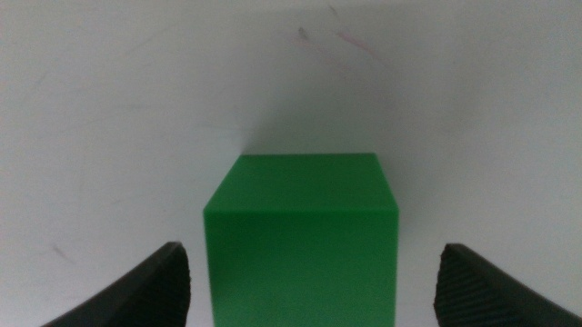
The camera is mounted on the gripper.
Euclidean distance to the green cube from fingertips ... 11 mm.
